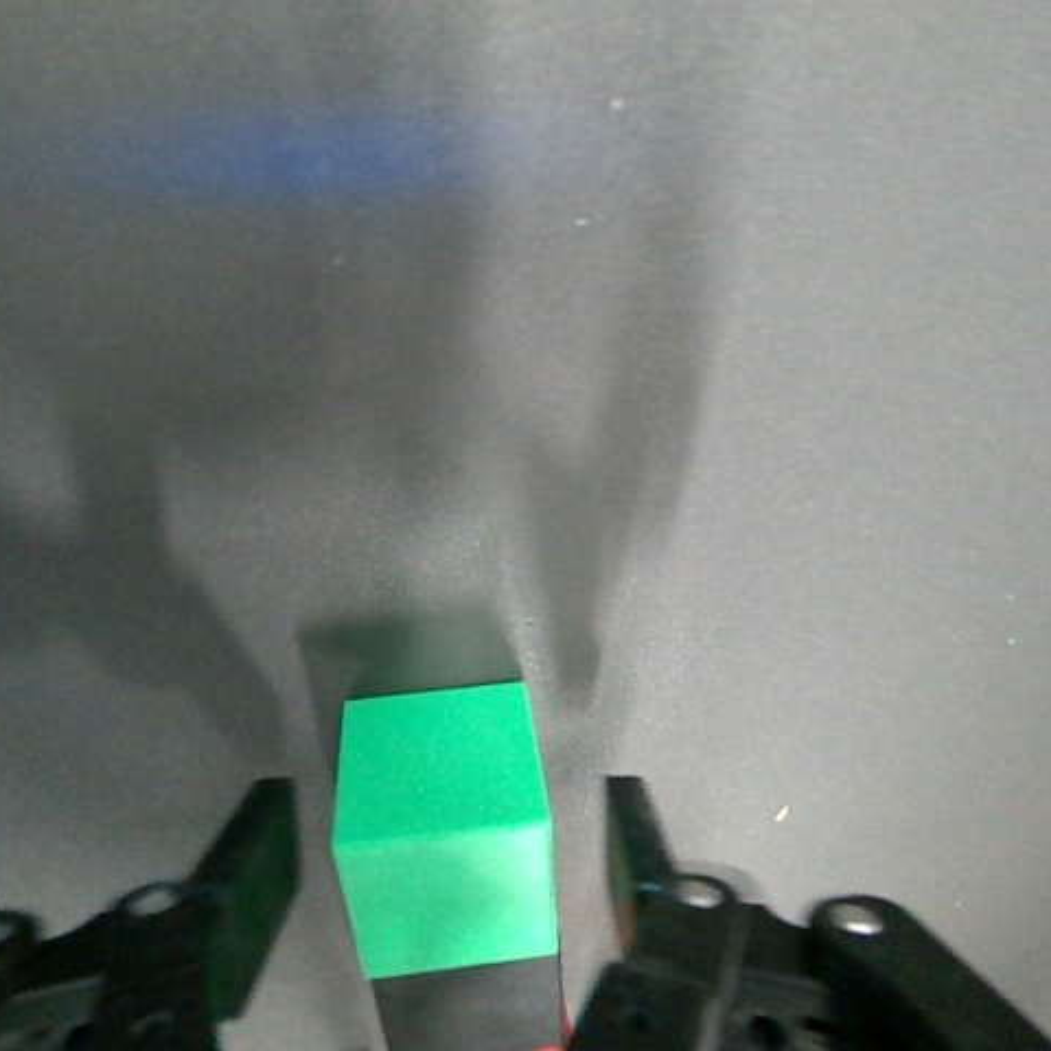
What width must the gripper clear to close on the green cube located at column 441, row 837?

roughly 3.4 centimeters

